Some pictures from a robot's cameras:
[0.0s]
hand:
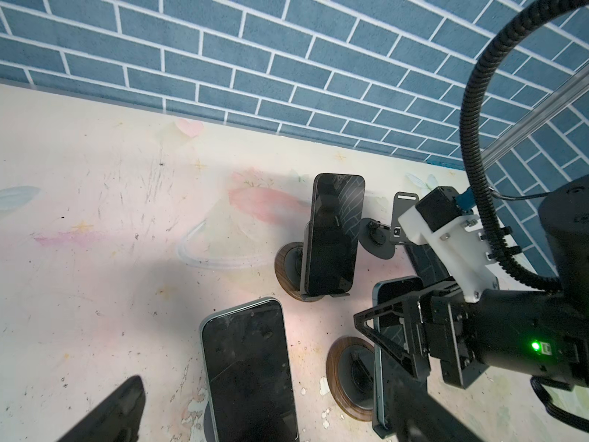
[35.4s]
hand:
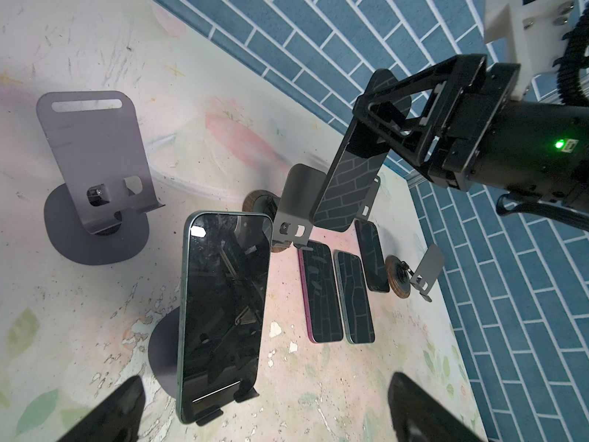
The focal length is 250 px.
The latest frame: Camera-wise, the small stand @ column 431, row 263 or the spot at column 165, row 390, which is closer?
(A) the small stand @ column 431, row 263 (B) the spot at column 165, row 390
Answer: (B) the spot at column 165, row 390
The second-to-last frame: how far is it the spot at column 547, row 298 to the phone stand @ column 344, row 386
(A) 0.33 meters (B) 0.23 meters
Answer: (B) 0.23 meters
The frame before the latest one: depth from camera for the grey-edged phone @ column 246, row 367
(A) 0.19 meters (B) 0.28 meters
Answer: (A) 0.19 meters
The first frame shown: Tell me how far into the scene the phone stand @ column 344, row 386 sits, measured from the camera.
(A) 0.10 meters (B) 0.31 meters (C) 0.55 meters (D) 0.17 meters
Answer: (B) 0.31 meters
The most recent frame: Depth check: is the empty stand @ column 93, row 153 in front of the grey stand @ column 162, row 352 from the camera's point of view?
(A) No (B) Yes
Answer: (B) Yes
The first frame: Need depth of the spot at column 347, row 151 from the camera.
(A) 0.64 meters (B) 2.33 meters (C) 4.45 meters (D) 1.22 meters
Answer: (A) 0.64 meters
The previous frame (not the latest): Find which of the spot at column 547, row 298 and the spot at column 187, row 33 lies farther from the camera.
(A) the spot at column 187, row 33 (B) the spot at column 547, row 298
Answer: (A) the spot at column 187, row 33
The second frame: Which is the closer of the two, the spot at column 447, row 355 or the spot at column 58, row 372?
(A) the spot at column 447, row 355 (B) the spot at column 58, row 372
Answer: (B) the spot at column 58, row 372
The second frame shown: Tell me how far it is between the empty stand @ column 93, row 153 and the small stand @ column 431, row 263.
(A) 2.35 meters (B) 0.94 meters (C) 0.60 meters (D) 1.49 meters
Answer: (C) 0.60 meters
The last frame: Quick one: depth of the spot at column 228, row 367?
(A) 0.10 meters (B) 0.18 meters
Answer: (B) 0.18 meters
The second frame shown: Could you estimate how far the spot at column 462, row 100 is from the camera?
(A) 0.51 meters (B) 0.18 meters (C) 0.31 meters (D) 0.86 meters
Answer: (B) 0.18 meters
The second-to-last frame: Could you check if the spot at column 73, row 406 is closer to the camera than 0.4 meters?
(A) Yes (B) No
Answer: (A) Yes
